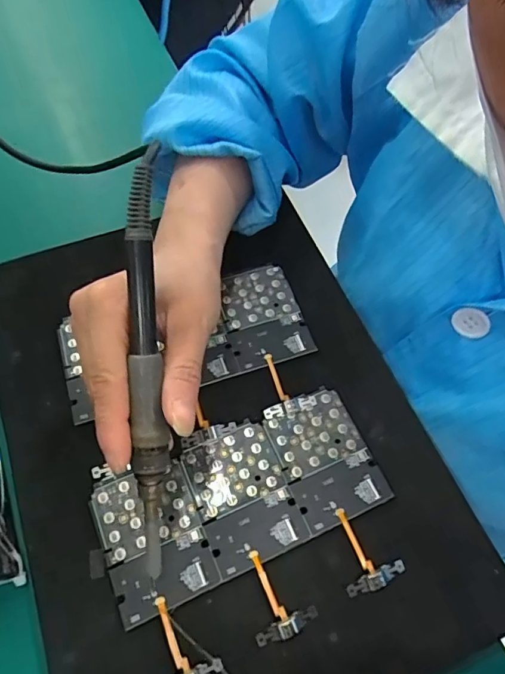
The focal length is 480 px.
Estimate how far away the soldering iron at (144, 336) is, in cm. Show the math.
Edge pixels: (138, 162), (155, 580)
True size parallel to the image plane ≈ 20.1 cm
Size in the image = √((155 - 138)² + (580 - 162)²) = 418 px
Depth = focal length × true size / size in the image = 480 × 20.1 / 418 = 23.1 cm
